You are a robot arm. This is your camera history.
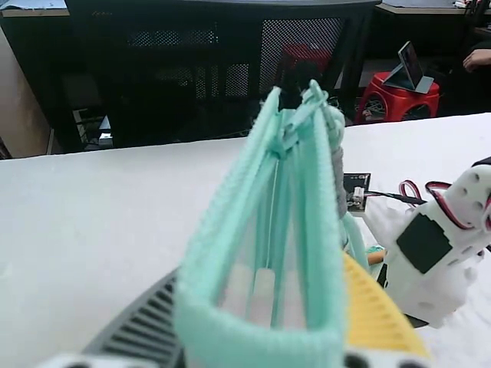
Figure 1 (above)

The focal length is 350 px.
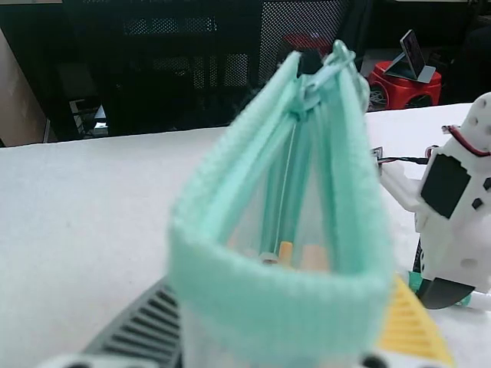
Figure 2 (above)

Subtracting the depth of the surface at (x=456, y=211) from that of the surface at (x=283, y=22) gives 0.4 m.
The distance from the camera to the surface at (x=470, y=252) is 0.2 m.
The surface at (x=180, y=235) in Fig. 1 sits 0.4 m from the camera.
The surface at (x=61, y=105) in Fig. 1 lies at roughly 1.5 m from the camera.
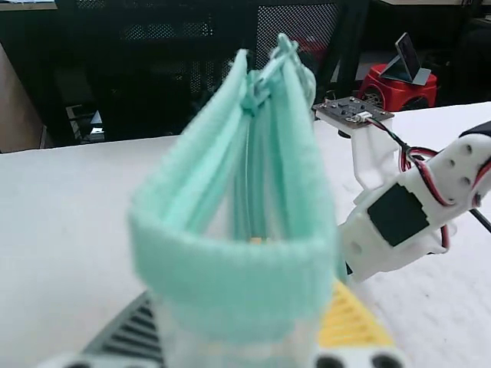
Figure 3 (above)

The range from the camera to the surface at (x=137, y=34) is 0.5 m.
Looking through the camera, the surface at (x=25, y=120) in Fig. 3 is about 1.3 m away.
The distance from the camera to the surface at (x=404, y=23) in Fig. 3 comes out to 1.8 m.
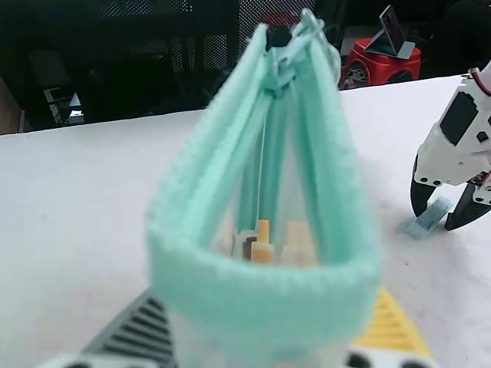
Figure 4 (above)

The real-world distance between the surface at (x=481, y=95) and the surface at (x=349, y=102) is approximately 0.3 m.
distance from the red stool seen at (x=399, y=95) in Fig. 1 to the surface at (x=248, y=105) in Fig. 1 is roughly 1.1 m
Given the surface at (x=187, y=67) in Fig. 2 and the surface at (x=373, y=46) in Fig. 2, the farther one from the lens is the surface at (x=373, y=46) in Fig. 2.
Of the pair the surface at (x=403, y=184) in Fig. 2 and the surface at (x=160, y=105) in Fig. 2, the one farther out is the surface at (x=160, y=105) in Fig. 2.
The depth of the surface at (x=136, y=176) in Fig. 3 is 0.4 m.
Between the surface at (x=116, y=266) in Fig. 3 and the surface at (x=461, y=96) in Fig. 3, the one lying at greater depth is the surface at (x=461, y=96) in Fig. 3.
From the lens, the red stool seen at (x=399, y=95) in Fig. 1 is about 1.5 m away.
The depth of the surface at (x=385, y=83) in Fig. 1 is 1.5 m.
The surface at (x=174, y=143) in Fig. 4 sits 0.4 m from the camera.
